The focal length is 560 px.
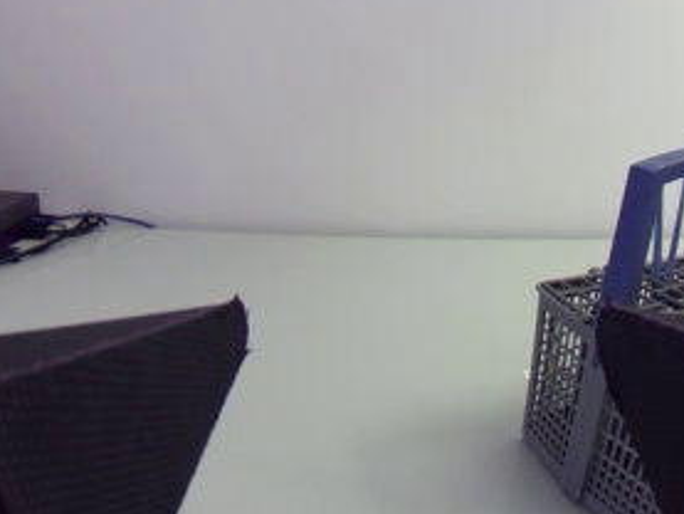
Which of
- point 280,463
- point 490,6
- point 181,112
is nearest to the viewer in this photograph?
point 280,463

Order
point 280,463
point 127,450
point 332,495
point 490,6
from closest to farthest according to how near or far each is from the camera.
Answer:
point 127,450 < point 332,495 < point 280,463 < point 490,6

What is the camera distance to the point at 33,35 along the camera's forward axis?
2.473ft

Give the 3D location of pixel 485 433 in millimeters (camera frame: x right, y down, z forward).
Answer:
(98, 129, 380)

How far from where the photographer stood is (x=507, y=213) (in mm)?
800

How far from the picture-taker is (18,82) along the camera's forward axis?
0.781 metres

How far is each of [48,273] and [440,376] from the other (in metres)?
0.496

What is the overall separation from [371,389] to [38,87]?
2.354ft

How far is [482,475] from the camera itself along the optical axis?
338 millimetres

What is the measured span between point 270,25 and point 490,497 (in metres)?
0.653

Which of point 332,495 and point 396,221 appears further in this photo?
point 396,221

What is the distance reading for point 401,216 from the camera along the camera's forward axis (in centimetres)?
81.1

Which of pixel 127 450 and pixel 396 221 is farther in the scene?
pixel 396 221

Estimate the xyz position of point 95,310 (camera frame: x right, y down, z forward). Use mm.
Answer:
(-265, 63, 561)

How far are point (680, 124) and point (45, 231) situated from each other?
0.987 metres

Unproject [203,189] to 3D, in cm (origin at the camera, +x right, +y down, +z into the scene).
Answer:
(-20.8, -9.7, 81.8)

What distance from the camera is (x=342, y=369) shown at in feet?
1.546

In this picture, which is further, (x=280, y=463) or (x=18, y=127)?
(x=18, y=127)

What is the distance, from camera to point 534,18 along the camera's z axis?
698mm

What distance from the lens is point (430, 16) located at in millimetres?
709

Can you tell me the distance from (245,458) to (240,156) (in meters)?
0.525

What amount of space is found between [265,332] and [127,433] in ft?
1.518

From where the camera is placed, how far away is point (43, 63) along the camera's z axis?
0.768 m
